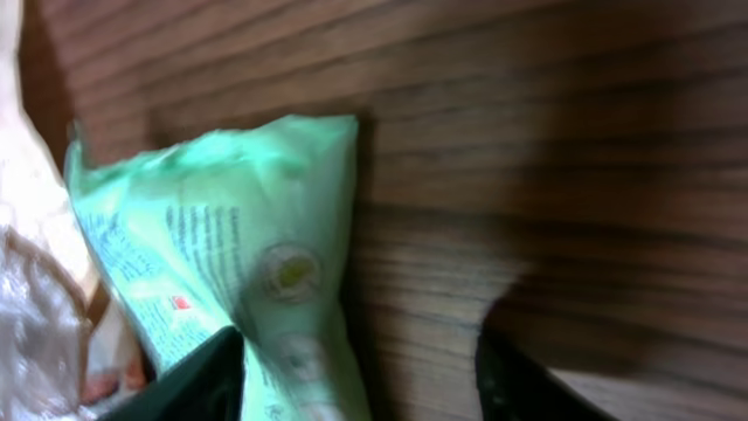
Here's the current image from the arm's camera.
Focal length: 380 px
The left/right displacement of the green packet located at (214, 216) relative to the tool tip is 3.3 cm to the left.
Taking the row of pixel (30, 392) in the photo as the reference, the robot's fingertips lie above it.
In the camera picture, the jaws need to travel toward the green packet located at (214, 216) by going up.
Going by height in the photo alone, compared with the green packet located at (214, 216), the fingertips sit lower.
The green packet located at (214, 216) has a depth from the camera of 8.0 cm.
